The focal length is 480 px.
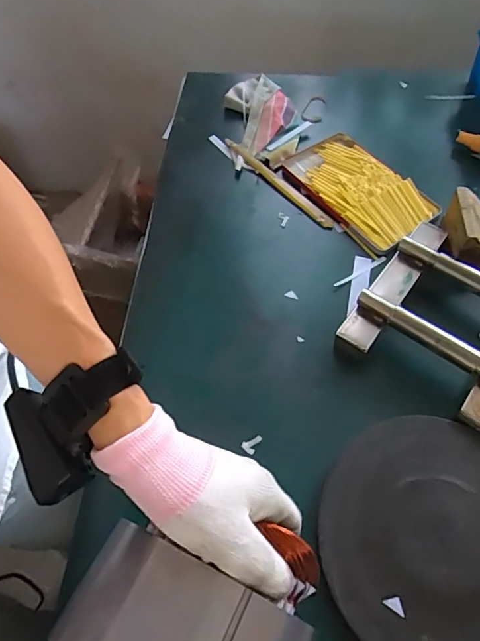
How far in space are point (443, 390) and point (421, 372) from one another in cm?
2.8

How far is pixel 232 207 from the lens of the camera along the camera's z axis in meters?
0.624

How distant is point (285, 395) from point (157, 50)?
164.4 centimetres

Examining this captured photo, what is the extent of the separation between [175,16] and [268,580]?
1.746m

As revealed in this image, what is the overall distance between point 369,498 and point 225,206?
393 millimetres

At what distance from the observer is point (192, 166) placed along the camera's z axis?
2.178 feet

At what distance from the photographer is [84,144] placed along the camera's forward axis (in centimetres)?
151.9

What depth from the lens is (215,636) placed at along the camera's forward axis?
10.59 inches

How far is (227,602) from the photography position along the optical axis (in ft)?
0.903

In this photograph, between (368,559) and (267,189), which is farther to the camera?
(267,189)

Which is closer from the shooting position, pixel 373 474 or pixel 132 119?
pixel 373 474

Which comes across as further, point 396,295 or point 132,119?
point 132,119

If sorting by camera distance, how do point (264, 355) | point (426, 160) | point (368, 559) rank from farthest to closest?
point (426, 160) → point (264, 355) → point (368, 559)

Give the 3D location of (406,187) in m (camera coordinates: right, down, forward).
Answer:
(0.222, -0.178, 0.605)

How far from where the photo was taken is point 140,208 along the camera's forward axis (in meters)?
1.264

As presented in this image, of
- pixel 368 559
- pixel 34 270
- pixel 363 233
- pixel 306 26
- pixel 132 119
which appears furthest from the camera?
pixel 132 119

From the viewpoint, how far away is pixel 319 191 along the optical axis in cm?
61.3

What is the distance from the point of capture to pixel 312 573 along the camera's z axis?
13.33 inches

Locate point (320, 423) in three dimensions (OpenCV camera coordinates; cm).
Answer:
(7.7, 9.7, 46.1)

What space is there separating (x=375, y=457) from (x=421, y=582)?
3.91 inches

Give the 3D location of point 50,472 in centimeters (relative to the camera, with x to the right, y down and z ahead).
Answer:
(-11.3, 8.9, 30.7)

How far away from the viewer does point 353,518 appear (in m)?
0.413

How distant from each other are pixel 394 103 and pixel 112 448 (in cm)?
77.0
